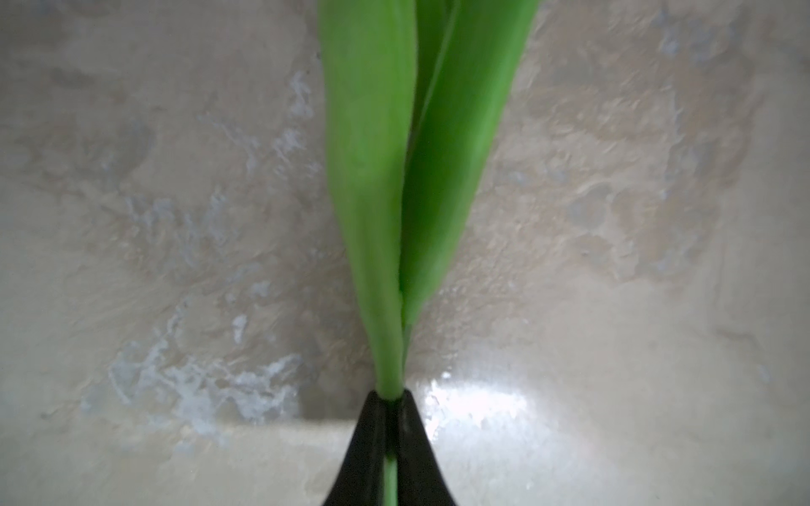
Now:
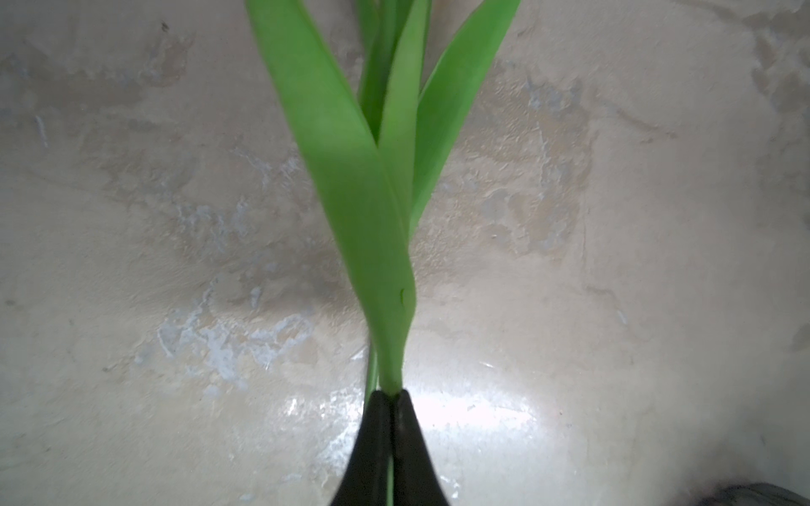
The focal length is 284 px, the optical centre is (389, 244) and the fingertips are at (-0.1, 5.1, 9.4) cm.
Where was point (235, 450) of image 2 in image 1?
out of view
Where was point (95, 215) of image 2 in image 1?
[14, 209]
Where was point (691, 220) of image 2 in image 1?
out of view
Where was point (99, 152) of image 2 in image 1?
[12, 117]
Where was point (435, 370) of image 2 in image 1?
[486, 434]
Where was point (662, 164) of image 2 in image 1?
out of view
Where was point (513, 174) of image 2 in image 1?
[623, 159]
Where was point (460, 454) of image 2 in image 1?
out of view
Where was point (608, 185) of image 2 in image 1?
[769, 180]
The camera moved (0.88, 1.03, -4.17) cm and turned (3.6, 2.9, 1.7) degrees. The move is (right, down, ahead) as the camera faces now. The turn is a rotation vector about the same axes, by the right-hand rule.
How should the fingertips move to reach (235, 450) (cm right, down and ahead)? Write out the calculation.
Same point in image 1: out of view, so can't triangulate
Depth by eye ≈ 13.5 cm
Right of the camera ≈ -7.3 cm
Down from the camera ≈ 9.2 cm
Offset = (right, down, depth) - fingertips = (-7.3, 9.2, 13.5) - (-0.1, 5.1, 9.4) = (-7.2, 4.1, 4.1) cm
If I closed now, would that point be between the fingertips? no
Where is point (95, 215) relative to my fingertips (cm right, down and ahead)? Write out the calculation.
Same point in image 1: (14, 209)
Lens distortion: small
With the camera's turn undone = (14, 209) rotated by (-3.6, -2.9, -1.7) degrees = (-27, 237)
Disparity in x = -27 - 95 = -122 px
Pixels from centre = -27 - 389 = -416 px
Depth = (focal length * move right - pixels from centre * move ahead) / disparity = (284 * 0.88 - (-416) * (-4.17)) / (-122) = (249.92 - 1734.72) / (-122) = -1484.8 / (-122) = 12.2 cm
Right of the camera = (x - centre x) * depth / focal length = (95 - 389) * 12.2 / 284 = -12.6 cm
Down from the camera = (y - centre y) * depth / focal length = (215 - 244) * 12.2 / 284 = -1.2 cm
Offset = (right, down, depth) - fingertips = (-12.6, -1.2, 12.2) - (-0.1, 5.1, 9.4) = (-12.5, -6.3, 2.8) cm
If I closed now, would that point be between the fingertips? no
